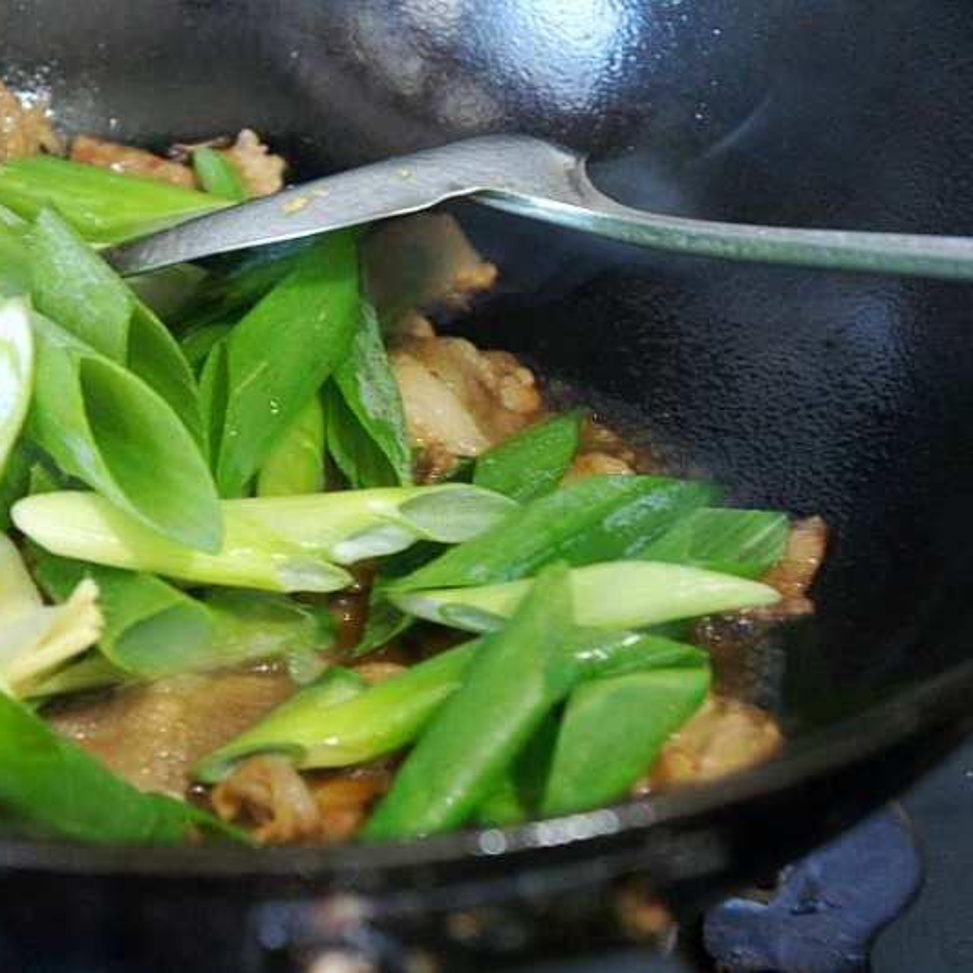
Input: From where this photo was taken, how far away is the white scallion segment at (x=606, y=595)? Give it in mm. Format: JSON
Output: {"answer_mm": 323}
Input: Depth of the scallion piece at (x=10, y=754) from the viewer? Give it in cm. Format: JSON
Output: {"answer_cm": 28.3}
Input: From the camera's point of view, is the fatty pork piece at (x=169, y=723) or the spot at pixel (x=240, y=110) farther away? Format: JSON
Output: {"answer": "spot at pixel (x=240, y=110)"}
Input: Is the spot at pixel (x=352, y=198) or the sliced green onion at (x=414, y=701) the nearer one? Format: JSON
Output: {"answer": "sliced green onion at (x=414, y=701)"}
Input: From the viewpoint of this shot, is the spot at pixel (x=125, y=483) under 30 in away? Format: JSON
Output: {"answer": true}
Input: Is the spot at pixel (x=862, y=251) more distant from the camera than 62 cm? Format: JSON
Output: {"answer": false}
